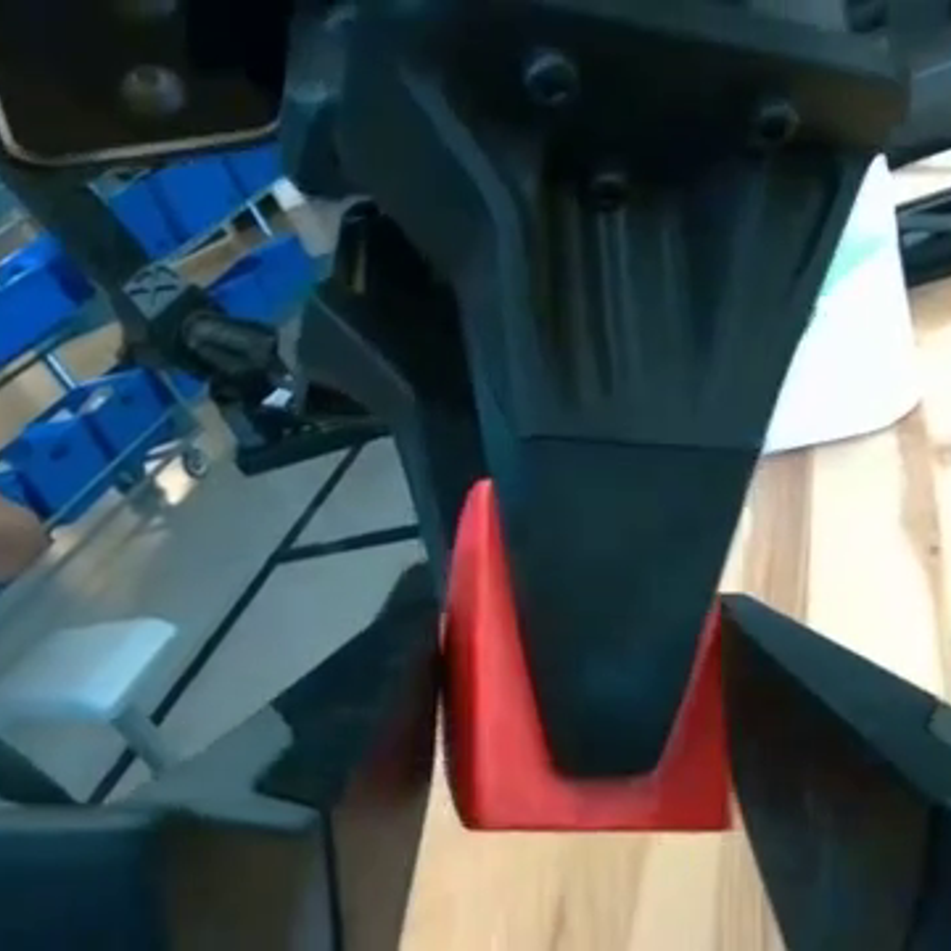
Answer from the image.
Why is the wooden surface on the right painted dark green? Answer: It isn't; it's light, natural-looking wood.
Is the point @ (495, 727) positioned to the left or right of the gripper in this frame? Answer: Left, I think.
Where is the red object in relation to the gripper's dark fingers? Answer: The red object is held between the gripper's dark fingers.
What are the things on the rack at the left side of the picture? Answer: They are blue bins.
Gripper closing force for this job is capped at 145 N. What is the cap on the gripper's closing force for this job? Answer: The closing force is capped at 145 N.
